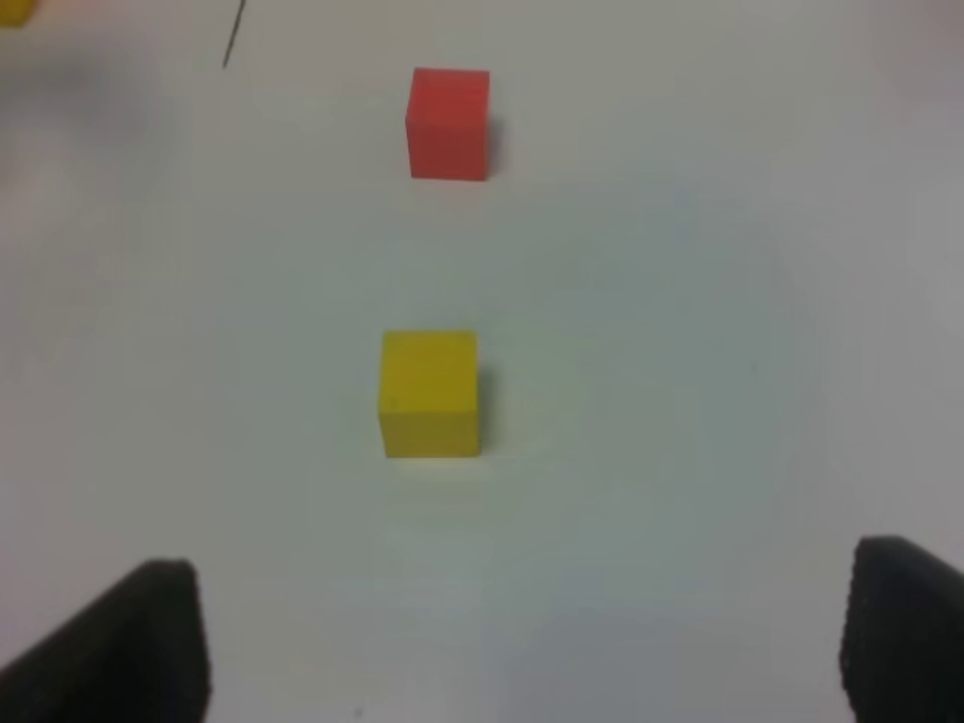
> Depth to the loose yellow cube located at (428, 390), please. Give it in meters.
0.354 meters
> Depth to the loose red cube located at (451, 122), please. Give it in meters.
0.451 meters
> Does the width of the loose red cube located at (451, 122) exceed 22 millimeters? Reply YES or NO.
YES
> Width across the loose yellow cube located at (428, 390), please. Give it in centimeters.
3.8 centimeters
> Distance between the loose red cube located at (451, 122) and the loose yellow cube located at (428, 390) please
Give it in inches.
6.3 inches
